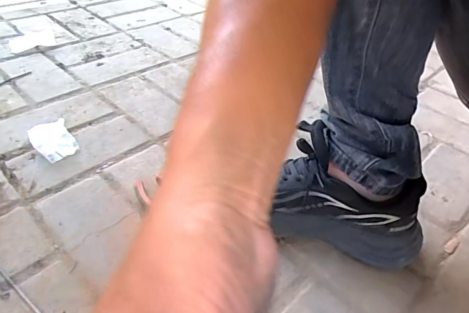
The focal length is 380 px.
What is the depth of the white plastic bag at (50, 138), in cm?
55.3
